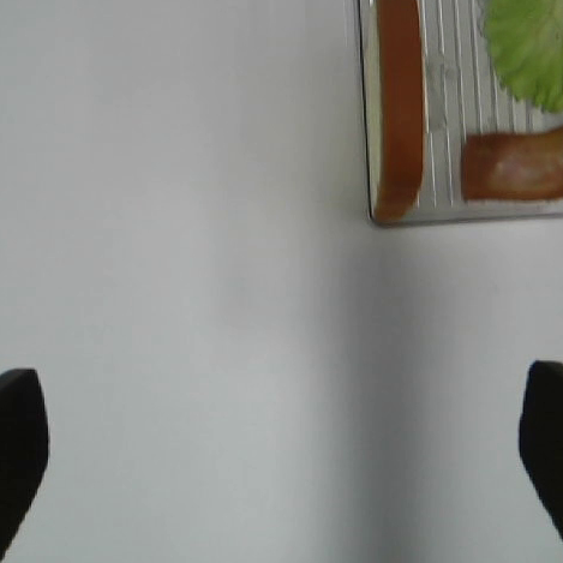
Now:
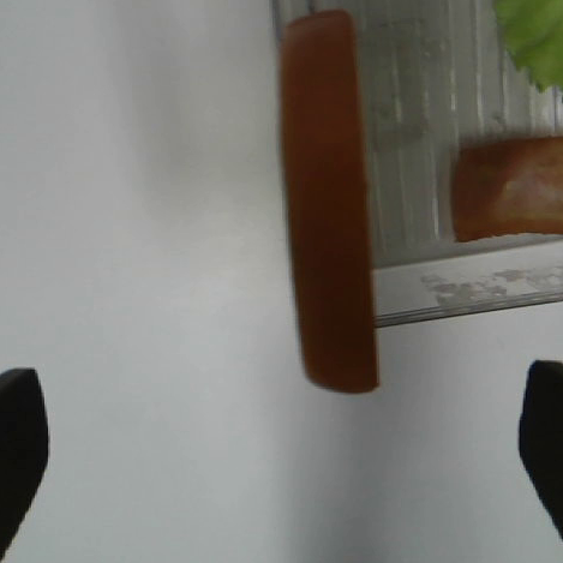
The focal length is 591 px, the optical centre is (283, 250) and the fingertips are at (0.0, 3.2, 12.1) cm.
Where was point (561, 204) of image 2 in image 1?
[534, 180]
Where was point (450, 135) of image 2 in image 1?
[460, 129]
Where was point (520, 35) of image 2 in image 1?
[503, 66]
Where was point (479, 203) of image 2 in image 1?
[480, 175]
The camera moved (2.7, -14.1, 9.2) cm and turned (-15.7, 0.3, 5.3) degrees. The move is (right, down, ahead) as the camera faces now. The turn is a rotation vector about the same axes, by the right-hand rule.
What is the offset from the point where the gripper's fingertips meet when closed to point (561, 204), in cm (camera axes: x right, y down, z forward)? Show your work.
Match in image 1: (534, 180)
Lens distortion: small
With the camera's turn undone = (534, 180) rotated by (15.7, -0.3, -5.3) degrees = (534, -19)
Disparity in y = -19 - 204 = -223 px
Pixels from centre = -19 - 250 = -269 px
Depth = (focal length * move down - pixels from centre * move ahead) / disparity = (591 * (-14.1) - (-269) * 9.2) / (-223) = (-8333.1 - (-2474.8)) / (-223) = -5858.3 / (-223) = 26.3 cm
Right of the camera ≈ 12.2 cm
Down from the camera ≈ -2.0 cm
From the fingertips = (right, down, depth) - fingertips = (12.2, -2.0, 26.3) - (0.0, 3.2, 12.1) = (12.2, -5.2, 14.2) cm
Between the fingers? no
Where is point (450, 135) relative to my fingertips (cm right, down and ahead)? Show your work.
Match in image 1: (460, 129)
Lens distortion: small
With the camera's turn undone = (460, 129) rotated by (15.7, -0.3, -5.3) degrees = (454, -72)
Disparity in y = -72 - 135 = -207 px
Pixels from centre = -72 - 250 = -322 px
Depth = (focal length * move down - pixels from centre * move ahead) / disparity = (591 * (-14.1) - (-322) * 9.2) / (-207) = (-8333.1 - (-2962.4)) / (-207) = -5370.7 / (-207) = 25.9 cm
Right of the camera = (x - centre x) * depth / focal length = (450 - 283) * 25.9 / 591 = 7.3 cm
Down from the camera = (y - centre y) * depth / focal length = (135 - 250) * 25.9 / 591 = -5.0 cm
From the fingertips = (right, down, depth) - fingertips = (7.3, -5.0, 25.9) - (0.0, 3.2, 12.1) = (7.3, -8.2, 13.8) cm
Between the fingers? no
